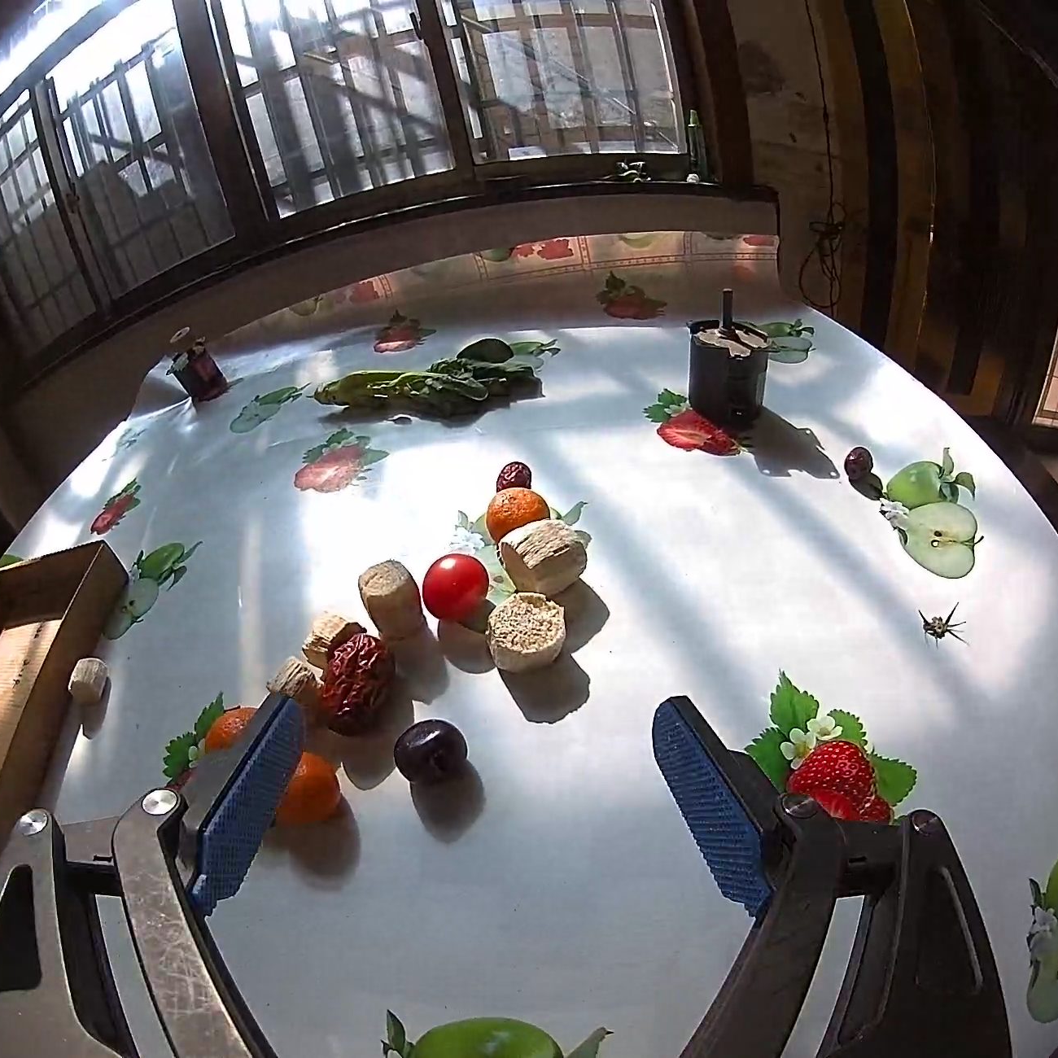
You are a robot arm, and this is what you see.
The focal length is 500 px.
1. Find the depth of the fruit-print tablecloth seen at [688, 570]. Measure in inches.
9.1 inches.
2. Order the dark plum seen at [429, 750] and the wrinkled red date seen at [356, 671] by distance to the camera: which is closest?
The dark plum.
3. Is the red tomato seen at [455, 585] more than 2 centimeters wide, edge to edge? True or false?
True.
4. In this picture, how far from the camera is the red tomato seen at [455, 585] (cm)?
22.3 centimeters.
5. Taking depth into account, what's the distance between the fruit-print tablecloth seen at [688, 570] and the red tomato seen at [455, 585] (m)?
0.115 meters.
